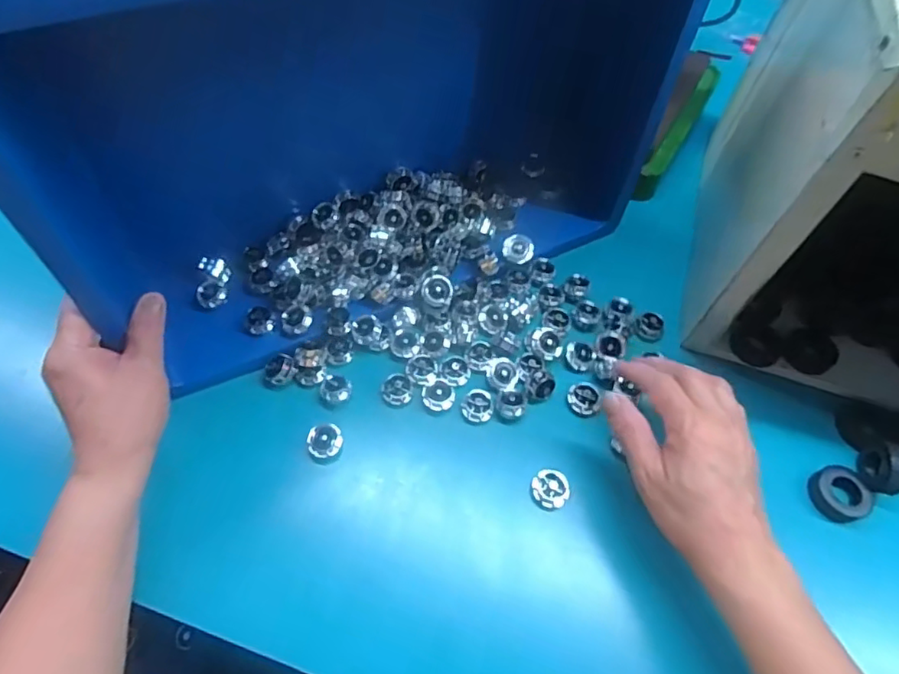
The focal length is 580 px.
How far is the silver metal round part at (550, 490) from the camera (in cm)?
41.3
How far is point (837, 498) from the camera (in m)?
0.40
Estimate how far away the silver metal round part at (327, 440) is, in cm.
42.3
